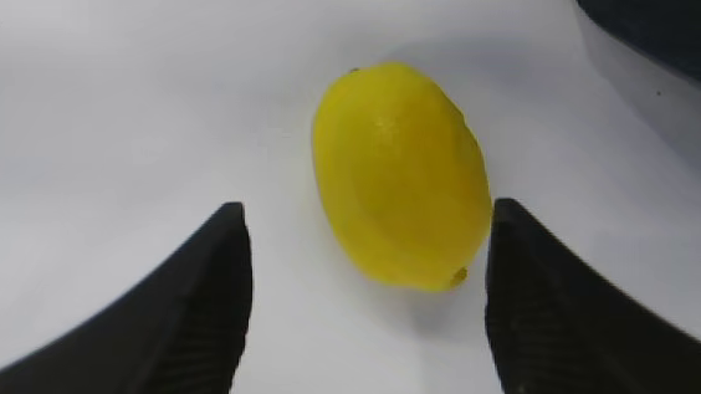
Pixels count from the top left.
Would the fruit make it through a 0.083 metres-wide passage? yes
